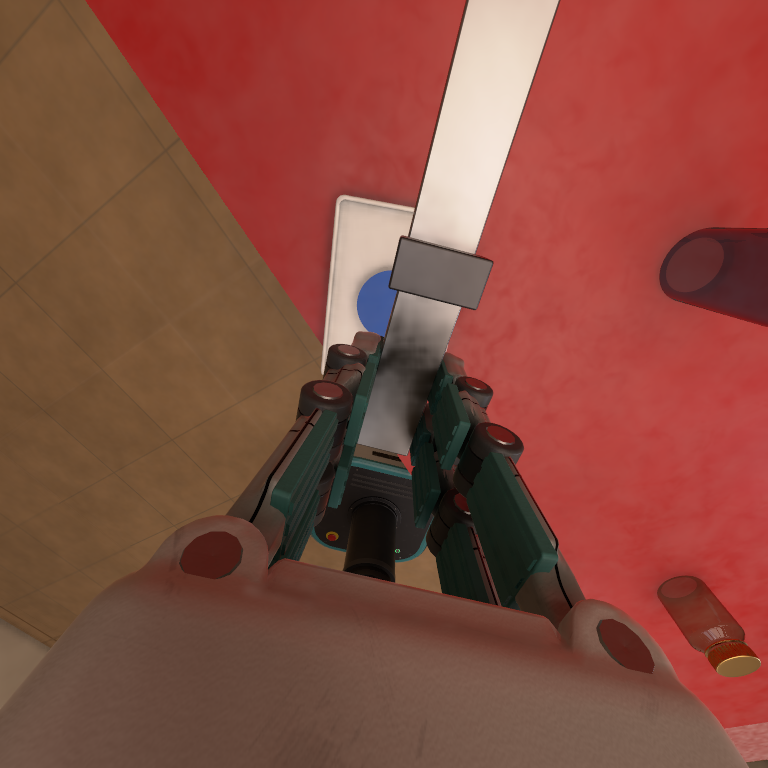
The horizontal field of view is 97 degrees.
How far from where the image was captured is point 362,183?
0.992ft

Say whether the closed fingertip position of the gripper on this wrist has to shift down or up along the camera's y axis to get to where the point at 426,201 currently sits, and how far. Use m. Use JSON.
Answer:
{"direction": "up", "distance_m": 0.079}

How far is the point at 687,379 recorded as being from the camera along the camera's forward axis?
368mm

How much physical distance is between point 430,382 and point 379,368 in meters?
0.023

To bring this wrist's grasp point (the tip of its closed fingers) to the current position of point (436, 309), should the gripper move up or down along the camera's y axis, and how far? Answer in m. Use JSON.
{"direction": "up", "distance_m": 0.039}

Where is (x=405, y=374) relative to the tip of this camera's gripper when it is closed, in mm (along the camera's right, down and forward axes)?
(4, -14, -4)

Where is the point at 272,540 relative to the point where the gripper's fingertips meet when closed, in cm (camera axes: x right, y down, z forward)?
(-2.5, 1.7, -9.0)

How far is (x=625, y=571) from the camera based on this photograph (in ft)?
1.653

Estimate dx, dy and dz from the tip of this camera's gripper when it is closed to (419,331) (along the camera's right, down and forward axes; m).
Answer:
(0.009, -0.031, -0.013)

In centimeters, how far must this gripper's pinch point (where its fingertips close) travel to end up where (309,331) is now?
105.1

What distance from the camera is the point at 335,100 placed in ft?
0.911

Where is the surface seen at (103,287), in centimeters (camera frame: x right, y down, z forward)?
(-92.9, -31.9, 111.7)

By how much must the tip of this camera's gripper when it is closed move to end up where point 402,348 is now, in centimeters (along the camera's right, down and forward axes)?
(0.2, -2.5, -0.9)

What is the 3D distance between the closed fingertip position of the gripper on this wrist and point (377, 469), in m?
1.033

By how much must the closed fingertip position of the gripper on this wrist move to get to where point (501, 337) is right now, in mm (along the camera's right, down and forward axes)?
(119, -60, 209)

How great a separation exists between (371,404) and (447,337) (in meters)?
0.045

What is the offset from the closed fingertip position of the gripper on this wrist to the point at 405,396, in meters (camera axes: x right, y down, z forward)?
(0.004, -0.005, 0.000)

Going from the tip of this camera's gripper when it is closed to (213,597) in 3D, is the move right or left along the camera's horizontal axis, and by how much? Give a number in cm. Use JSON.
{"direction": "left", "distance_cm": 2.6}

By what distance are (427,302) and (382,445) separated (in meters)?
0.070

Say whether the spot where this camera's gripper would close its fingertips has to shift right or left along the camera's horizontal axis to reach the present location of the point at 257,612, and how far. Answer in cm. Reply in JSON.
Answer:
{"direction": "left", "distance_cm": 2.1}
